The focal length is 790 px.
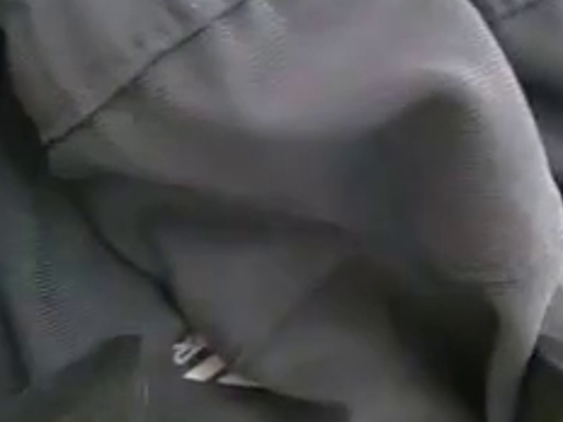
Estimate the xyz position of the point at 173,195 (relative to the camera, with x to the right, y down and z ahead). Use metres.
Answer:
(-0.015, -0.002, 0.111)

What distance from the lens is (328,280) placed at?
0.364 ft

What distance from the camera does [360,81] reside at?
100mm

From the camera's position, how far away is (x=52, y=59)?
10.6cm

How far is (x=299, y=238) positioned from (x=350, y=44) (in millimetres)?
27

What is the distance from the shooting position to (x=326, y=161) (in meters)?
0.103

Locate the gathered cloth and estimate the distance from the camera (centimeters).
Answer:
(299, 209), 10.7 centimeters

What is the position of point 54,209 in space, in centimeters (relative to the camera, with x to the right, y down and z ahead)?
(-3.5, 0.0, 12.0)

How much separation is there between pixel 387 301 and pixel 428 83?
30 mm

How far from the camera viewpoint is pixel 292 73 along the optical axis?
0.103 metres

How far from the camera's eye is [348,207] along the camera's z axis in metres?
0.104

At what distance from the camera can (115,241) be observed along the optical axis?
11.9cm

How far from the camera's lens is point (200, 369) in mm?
116

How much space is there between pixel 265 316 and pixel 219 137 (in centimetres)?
2.6

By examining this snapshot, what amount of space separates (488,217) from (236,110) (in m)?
0.035
